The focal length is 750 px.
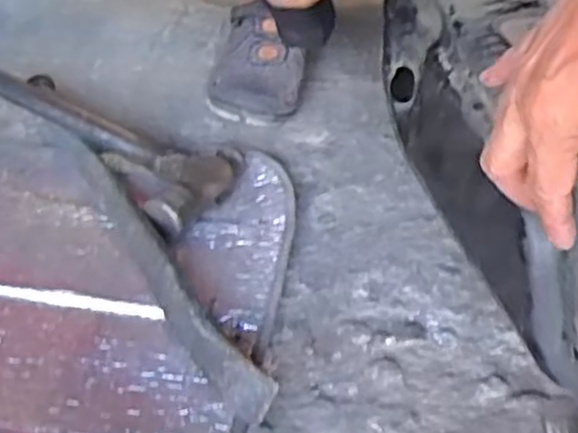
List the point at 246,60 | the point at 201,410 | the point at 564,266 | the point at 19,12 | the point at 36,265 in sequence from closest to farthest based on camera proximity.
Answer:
the point at 564,266 → the point at 201,410 → the point at 36,265 → the point at 246,60 → the point at 19,12

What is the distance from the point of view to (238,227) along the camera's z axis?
0.652 metres

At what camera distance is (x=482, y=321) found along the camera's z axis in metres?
0.584

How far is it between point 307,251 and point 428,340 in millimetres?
134

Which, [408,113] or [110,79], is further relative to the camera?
[110,79]

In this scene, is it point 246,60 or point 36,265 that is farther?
point 246,60

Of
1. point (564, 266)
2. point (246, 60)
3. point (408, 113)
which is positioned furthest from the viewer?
point (246, 60)

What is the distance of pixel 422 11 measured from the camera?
61.2cm

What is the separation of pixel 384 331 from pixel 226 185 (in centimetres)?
19.9

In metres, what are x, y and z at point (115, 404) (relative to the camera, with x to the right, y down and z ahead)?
(-0.113, 0.123, 0.495)

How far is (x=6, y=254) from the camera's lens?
601mm

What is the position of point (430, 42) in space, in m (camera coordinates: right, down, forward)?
(0.117, -0.144, 0.622)

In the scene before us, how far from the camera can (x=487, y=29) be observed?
53.3cm

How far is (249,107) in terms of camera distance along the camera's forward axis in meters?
0.798

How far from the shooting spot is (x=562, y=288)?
0.422 meters

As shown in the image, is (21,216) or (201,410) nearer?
(201,410)

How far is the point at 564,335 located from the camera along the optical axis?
0.432 metres

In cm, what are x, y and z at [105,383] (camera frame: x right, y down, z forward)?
(-12.4, 11.3, 50.9)

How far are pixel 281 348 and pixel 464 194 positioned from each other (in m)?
0.171

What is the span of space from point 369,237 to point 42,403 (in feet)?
0.985

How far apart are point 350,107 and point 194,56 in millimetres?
214

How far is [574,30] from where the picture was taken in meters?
0.323

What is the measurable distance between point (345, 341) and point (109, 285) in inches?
7.34
